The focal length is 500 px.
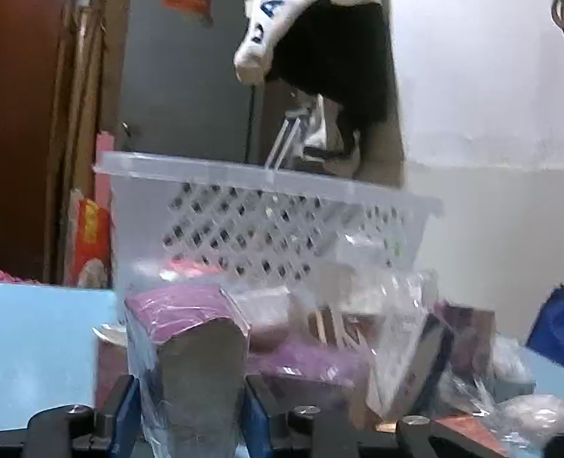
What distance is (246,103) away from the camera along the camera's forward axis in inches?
111.18

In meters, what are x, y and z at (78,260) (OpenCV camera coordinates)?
(-1.045, 0.155, 2.402)

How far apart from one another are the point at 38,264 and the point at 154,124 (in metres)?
0.991

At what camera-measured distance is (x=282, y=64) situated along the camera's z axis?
4.394 ft

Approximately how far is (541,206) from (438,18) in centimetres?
61.6

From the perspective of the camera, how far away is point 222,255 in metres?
0.347

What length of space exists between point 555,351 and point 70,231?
2.296 metres

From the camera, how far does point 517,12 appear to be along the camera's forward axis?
958 mm

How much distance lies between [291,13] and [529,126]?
66.0 centimetres

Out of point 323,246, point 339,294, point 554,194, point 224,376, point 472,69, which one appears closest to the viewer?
point 224,376

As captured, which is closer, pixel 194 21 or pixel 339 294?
pixel 339 294

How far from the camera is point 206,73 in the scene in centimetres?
269.7

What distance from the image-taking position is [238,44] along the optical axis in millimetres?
2742

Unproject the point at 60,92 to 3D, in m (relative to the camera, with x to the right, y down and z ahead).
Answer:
(-1.083, -0.715, 2.260)

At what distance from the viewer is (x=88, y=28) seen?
98.04 inches

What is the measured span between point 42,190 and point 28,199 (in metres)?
0.082

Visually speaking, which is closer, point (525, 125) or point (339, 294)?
point (339, 294)

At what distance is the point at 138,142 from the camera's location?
2.612 meters

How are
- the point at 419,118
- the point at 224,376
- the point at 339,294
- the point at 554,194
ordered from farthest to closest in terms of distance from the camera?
the point at 419,118
the point at 554,194
the point at 339,294
the point at 224,376

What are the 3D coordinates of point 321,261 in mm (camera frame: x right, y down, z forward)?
(30, 24, 377)

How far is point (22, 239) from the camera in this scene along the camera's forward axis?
7.067 ft

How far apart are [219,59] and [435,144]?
179.7cm

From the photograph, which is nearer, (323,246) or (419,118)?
(323,246)
